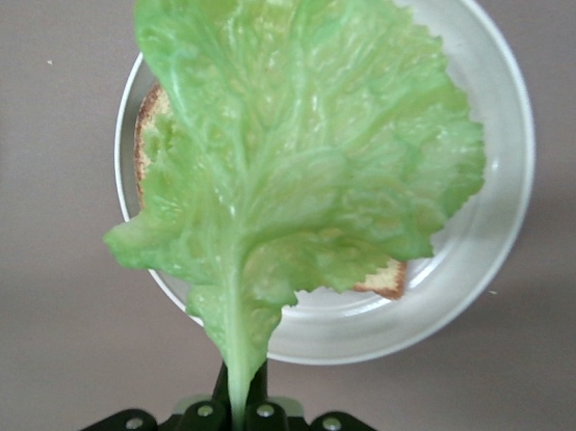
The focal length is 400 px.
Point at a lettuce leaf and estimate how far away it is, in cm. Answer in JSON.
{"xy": [293, 170], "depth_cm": 11.2}
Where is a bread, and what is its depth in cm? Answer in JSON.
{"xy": [385, 280], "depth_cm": 19.9}
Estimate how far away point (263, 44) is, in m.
0.103
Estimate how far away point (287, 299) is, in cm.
13.7
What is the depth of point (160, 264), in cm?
13.5
